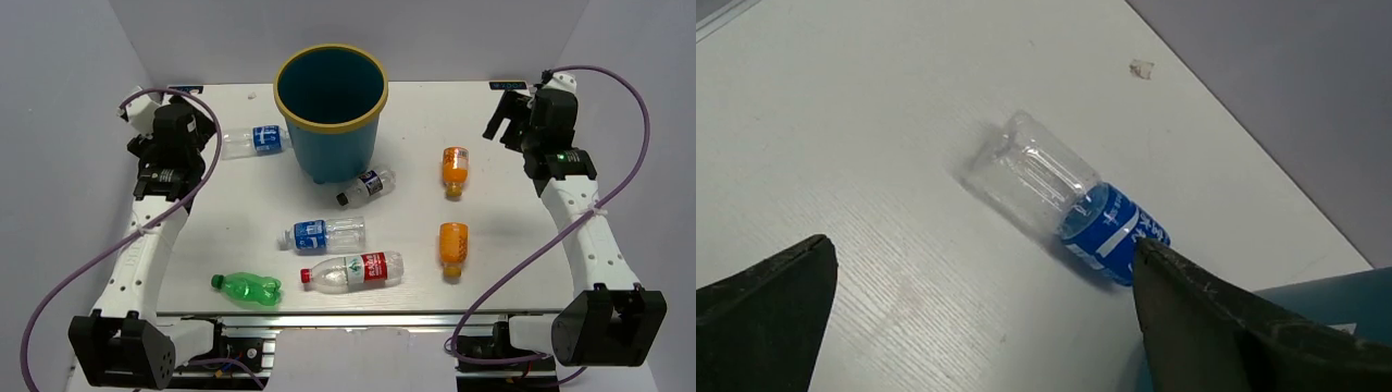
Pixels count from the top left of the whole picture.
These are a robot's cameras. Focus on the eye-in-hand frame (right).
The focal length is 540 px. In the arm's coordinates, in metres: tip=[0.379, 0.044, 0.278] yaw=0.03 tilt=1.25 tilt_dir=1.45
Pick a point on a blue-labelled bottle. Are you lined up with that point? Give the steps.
Blue-labelled bottle: at (1073, 199)
Where the gripper would land if it went straight down: (839, 321)
Error right in the image ≈ 0.188 m
Error up in the image ≈ 0.112 m
Image right, in the arm's axes = (cos(yaw), sin(yaw)) = (cos(0.03), sin(0.03)) = (1.000, 0.030)
Image up, in the arm's axes = (-sin(yaw), cos(yaw)) = (-0.030, 1.000)
Move = error right × image right + error up × image up = 0.188 × (1.000, 0.030) + 0.112 × (-0.030, 1.000) = (0.185, 0.118) m
Target = tip + move = (0.379, 0.044) + (0.185, 0.118) = (0.564, 0.162) m
Length of the move = √(0.185² + 0.118²) = 0.219 m
Lined up (within 0.02 m)? 0.219 ≥ 0.02, so no
